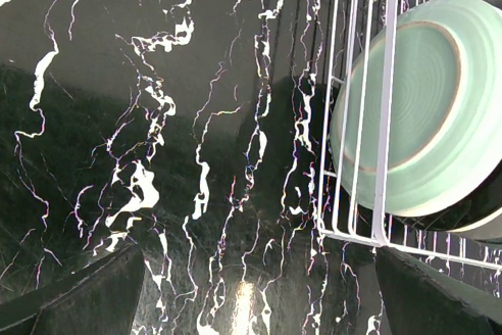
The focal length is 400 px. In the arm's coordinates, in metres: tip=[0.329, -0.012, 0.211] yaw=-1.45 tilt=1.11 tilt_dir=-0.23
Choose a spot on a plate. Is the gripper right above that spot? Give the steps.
Plate: at (462, 77)
Where the gripper would land: (119, 254)
Gap right in the image ≈ 0.197 m
Gap up in the image ≈ 0.134 m
Image right, in the arm's axes = (cos(yaw), sin(yaw)) = (cos(-1.45), sin(-1.45)) = (0.121, -0.993)
Image up, in the arm's axes = (-sin(yaw), cos(yaw)) = (0.993, 0.121)
Move = gap right · image right + gap up · image up = 0.197 · (0.121, -0.993) + 0.134 · (0.993, 0.121) = (0.157, -0.179) m
New position = tip + move = (0.329, -0.012) + (0.157, -0.179) = (0.486, -0.191) m
Length of the move = √(0.157² + (-0.179)²) = 0.238 m
Lined up (within 0.02 m)? 0.238 ≥ 0.02, so no
